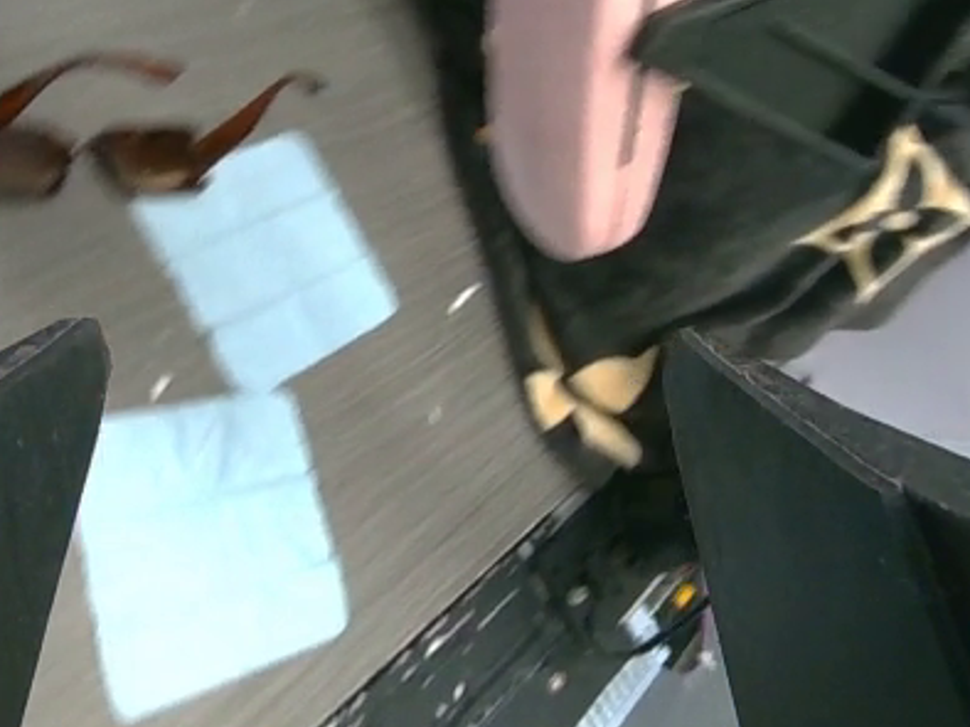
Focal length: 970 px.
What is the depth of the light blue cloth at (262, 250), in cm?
58.5
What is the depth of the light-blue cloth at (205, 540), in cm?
48.2
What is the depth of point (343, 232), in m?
0.63
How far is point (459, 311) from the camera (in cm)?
66.1
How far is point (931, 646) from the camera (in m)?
0.08
